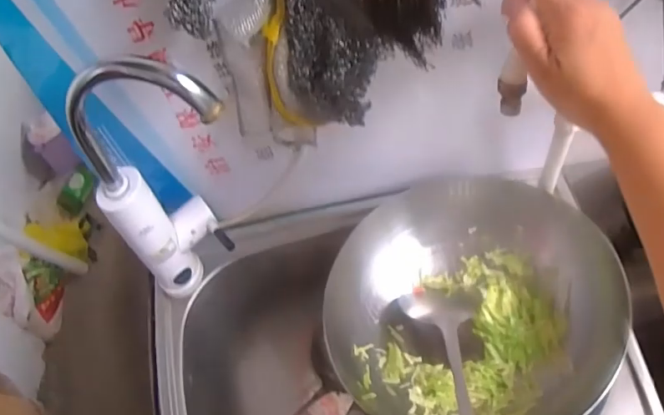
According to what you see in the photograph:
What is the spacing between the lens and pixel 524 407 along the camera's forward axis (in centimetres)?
48.2

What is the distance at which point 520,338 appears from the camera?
0.541m

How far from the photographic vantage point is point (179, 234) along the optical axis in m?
0.541

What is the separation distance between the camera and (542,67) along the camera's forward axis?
27.1 centimetres

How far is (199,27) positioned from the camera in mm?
371

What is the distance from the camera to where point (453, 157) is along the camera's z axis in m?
0.644

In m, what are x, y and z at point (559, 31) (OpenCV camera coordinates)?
(0.123, -0.103, 0.260)

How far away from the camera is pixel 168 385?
1.740 feet

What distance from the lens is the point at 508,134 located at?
23.74 inches

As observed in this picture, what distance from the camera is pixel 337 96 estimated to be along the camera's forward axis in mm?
425
